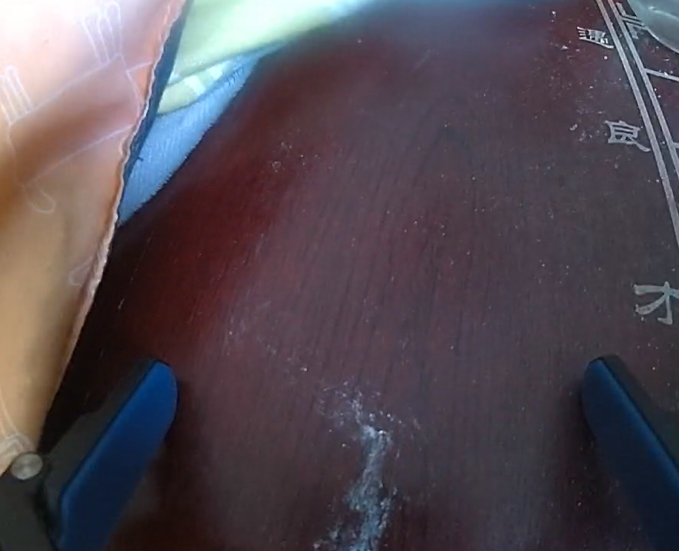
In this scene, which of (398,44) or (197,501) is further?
(398,44)

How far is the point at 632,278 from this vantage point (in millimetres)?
133

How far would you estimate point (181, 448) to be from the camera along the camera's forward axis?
0.116 meters

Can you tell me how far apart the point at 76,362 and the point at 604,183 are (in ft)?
0.628

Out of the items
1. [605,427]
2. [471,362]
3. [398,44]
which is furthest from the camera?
[398,44]

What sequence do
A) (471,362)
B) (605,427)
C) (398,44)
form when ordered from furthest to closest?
(398,44) > (471,362) > (605,427)

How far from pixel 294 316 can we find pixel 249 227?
1.41 inches

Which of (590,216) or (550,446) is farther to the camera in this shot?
(590,216)

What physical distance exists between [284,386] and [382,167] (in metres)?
0.082

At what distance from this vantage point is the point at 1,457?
8.8 centimetres

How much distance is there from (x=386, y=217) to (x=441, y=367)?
0.052m

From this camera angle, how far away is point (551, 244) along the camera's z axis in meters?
0.141

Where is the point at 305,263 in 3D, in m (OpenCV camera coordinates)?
(-0.010, -0.004, 0.143)

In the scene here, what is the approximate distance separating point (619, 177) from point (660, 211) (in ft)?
0.070

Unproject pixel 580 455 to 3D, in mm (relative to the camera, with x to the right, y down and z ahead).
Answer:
(62, 49, 107)

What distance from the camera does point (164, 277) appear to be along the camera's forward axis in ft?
0.471

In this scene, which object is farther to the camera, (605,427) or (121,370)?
(121,370)

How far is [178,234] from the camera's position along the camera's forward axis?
0.152m

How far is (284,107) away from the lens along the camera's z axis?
7.09 inches

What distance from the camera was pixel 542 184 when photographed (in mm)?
154

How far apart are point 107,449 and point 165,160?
10.7 cm

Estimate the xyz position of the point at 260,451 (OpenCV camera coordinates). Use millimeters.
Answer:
(-21, 45, 115)

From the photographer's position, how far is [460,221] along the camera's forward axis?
0.148 metres
